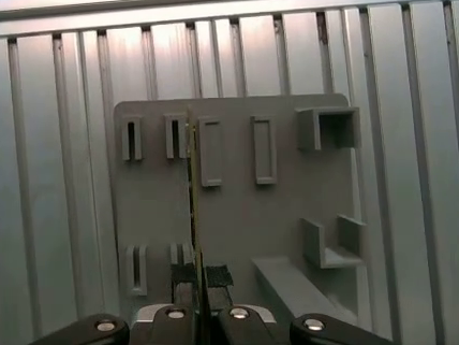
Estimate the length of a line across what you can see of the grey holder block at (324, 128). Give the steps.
Real size: about 4.7 cm
Edges: (298, 130), (358, 126)
Apparent size = sqrt((358 - 298)^2 + (130 - 126)^2) = 60 px
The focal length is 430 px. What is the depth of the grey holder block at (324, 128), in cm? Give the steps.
Depth = focal length * real size / apparent size = 430 * 4.7 / 60 = 33.7 cm
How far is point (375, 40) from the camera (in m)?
0.385
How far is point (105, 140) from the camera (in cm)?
37.7
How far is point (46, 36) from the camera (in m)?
0.379
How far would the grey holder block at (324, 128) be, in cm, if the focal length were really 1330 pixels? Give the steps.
Depth = focal length * real size / apparent size = 1330 * 4.7 / 60 = 104.2 cm
